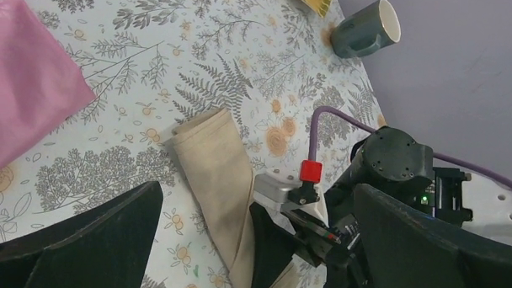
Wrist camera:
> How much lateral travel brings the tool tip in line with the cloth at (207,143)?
57 millimeters to the left
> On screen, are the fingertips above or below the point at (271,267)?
above
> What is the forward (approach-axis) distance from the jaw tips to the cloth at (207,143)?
158 millimeters
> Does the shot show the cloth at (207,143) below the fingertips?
no
